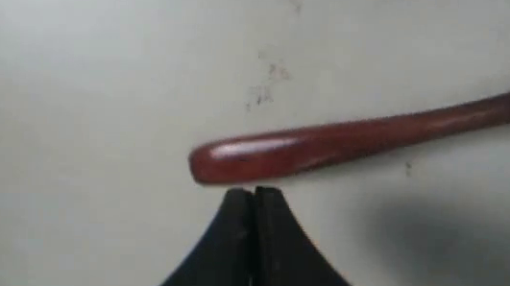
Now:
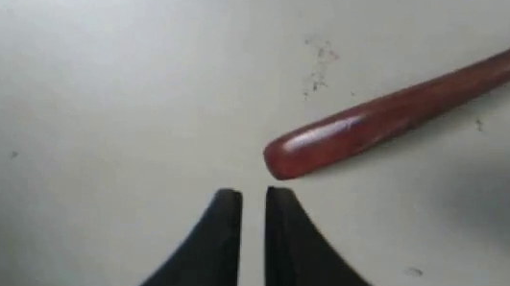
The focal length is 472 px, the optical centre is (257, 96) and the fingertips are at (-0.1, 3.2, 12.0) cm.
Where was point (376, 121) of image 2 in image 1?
[310, 147]
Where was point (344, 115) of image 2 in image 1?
[280, 135]
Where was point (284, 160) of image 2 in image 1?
[210, 166]
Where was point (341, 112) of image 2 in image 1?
[278, 131]
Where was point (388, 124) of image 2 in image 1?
[322, 152]
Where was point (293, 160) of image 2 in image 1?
[219, 168]
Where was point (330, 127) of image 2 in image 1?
[264, 143]
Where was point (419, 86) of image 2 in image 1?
[359, 120]
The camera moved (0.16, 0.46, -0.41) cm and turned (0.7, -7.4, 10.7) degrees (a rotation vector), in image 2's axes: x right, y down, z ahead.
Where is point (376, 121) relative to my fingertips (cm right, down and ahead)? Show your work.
Same point in image 1: (310, 147)
Lens distortion: small
With the camera's turn undone = (310, 147) rotated by (-0.7, 7.4, -10.7) degrees = (382, 137)
Disparity in y = 137 − 121 = 16 px
Pixels from centre = 137 − 96 = 41 px
Depth = (focal length × move down − pixels from centre × move ahead) ÷ disparity = (472 × 0.46 − 41 × (-0.41)) ÷ 16 = (217.12 − (-16.81)) ÷ 16 = 233.93 ÷ 16 = 14.6 cm
Right of the camera = (x − centre x) × depth ÷ focal length = (376 − 257) × 14.6 ÷ 472 = 3.7 cm
Down from the camera = (y − centre y) × depth ÷ focal length = (121 − 96) × 14.6 ÷ 472 = 0.8 cm
Offset = (right, down, depth) − fingertips = (3.7, 0.8, 14.6) − (-0.1, 3.2, 12.0) = (3.8, -2.4, 2.6) cm
Would closing now pinch that exact spot? no
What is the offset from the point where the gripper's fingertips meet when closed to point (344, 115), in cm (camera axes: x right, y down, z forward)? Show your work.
Same point in image 1: (280, 135)
Lens distortion: small
With the camera's turn undone = (280, 135) rotated by (-0.7, 7.4, -10.7) degrees = (349, 131)
Disparity in y = 131 − 115 = 16 px
Pixels from centre = 131 − 96 = 35 px
Depth = (focal length × move down − pixels from centre × move ahead) ÷ disparity = (472 × 0.46 − 35 × (-0.41)) ÷ 16 = (217.12 − (-14.35)) ÷ 16 = 231.47 ÷ 16 = 14.5 cm
Right of the camera = (x − centre x) × depth ÷ focal length = (344 − 257) × 14.5 ÷ 472 = 2.7 cm
Down from the camera = (y − centre y) × depth ÷ focal length = (115 − 96) × 14.5 ÷ 472 = 0.6 cm
Offset = (right, down, depth) − fingertips = (2.7, 0.6, 14.5) − (-0.1, 3.2, 12.0) = (2.8, -2.6, 2.5) cm
Would closing now pinch that exact spot? no
